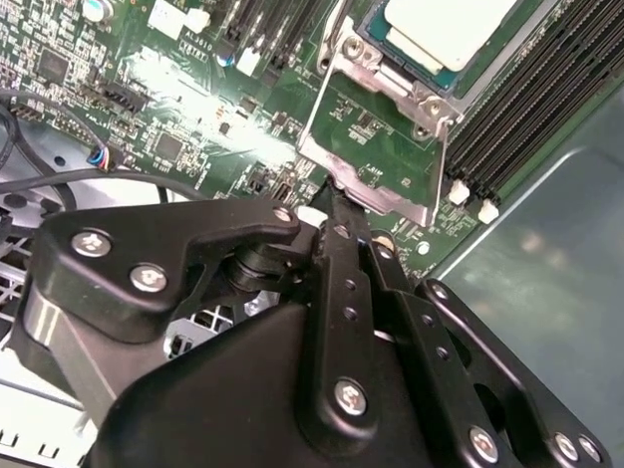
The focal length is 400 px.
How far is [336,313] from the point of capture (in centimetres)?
8.1

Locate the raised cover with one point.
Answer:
(346, 176)

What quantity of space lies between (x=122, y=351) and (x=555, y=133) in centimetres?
20.8

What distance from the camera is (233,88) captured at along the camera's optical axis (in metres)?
0.180

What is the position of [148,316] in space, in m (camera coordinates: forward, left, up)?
(0.065, 0.027, -0.014)

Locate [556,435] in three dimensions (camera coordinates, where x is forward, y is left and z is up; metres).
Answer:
(0.081, -0.051, -0.042)

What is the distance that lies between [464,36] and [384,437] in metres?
0.158

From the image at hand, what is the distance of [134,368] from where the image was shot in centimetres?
6.4

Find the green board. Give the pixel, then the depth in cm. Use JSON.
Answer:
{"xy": [193, 113], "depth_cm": 18.6}

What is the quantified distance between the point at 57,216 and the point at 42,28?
0.145 meters

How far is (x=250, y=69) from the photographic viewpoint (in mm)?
158

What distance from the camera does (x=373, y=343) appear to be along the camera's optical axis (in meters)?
0.078

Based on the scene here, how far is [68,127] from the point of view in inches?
7.44

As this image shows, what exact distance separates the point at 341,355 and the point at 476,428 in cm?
2.6

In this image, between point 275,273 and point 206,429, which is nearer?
point 206,429

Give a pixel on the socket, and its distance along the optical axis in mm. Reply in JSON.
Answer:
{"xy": [374, 39], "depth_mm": 164}

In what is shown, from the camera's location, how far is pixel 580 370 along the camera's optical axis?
281mm

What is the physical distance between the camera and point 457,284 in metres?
0.218

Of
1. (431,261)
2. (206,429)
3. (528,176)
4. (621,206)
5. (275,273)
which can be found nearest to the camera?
(206,429)

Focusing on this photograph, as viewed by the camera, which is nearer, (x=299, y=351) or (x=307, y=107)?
(x=299, y=351)
